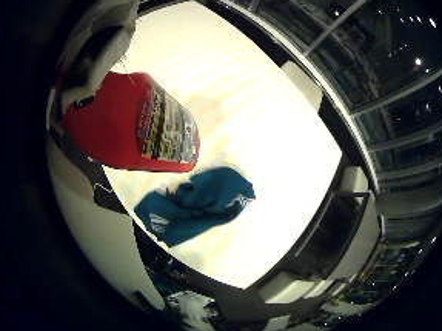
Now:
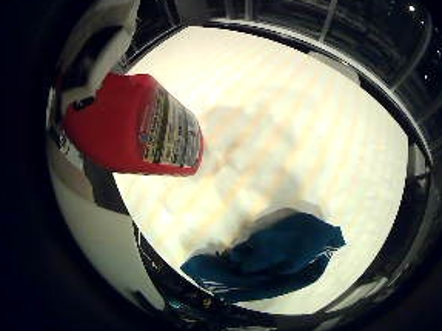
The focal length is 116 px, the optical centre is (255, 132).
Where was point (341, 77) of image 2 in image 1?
[295, 91]
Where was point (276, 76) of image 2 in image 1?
[243, 75]
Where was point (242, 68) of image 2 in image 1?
[220, 60]
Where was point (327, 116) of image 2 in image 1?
[269, 115]
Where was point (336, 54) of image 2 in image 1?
[313, 72]
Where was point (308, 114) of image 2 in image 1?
[255, 110]
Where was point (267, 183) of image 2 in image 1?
[212, 147]
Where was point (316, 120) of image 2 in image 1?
[259, 116]
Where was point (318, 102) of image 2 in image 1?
[266, 104]
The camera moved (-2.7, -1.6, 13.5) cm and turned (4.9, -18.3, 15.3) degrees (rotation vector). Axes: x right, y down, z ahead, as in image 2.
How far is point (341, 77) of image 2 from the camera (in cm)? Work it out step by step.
Same point in image 1: (295, 91)
Lens distortion: too large to triangulate
Depth: about 39.4 cm
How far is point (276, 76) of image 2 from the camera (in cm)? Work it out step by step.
Same point in image 1: (243, 75)
Lens distortion: small
Without the rotation = (243, 75) rotated by (-4.9, 18.3, -15.3) degrees = (267, 87)
Disparity in y = 87 - 76 = 11 px
Pixels from centre = 87 - 132 = -45 px
Depth = (focal length * move down - pixels from centre * move ahead) / disparity = (116 * (-1.6) - (-45) * 13.5) / 11 = (-185.6 - (-607.5)) / 11 = 421.9 / 11 = 38.4 cm
